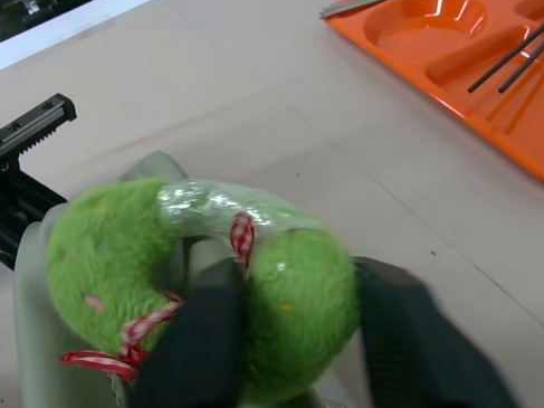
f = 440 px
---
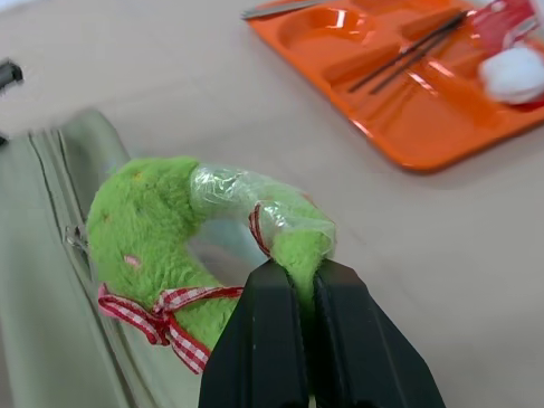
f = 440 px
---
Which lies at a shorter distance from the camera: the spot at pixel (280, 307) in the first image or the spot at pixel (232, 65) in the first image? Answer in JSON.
{"answer": "spot at pixel (280, 307) in the first image"}
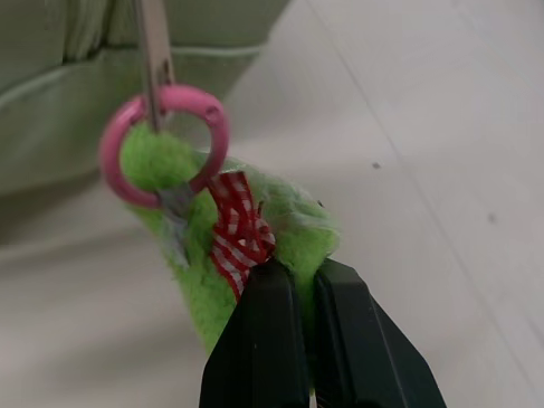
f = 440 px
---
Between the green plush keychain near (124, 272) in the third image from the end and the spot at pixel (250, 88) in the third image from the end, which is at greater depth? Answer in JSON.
{"answer": "spot at pixel (250, 88) in the third image from the end"}
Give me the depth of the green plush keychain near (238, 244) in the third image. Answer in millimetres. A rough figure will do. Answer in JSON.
{"answer_mm": 91}
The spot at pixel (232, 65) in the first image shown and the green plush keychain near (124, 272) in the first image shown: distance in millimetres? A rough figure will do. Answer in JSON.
{"answer_mm": 422}
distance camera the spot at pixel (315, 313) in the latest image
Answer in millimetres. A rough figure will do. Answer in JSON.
{"answer_mm": 80}
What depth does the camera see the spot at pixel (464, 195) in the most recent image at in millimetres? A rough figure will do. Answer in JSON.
{"answer_mm": 253}
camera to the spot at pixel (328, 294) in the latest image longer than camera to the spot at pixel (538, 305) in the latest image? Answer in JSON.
{"answer": false}
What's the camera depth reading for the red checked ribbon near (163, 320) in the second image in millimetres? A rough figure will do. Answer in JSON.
{"answer_mm": 115}
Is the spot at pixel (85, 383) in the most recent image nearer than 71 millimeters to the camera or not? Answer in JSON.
{"answer": false}
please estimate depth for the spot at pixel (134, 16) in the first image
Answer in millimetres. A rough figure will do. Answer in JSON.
{"answer_mm": 640}
